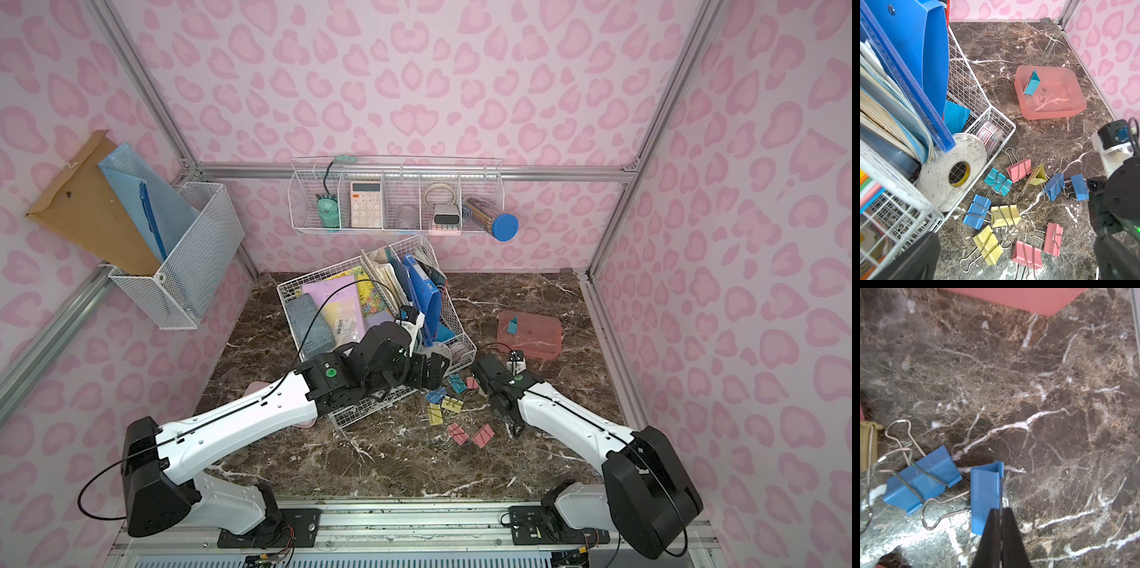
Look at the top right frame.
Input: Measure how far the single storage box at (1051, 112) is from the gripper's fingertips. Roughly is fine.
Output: about 37 centimeters
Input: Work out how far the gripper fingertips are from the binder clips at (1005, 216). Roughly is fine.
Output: about 22 centimeters
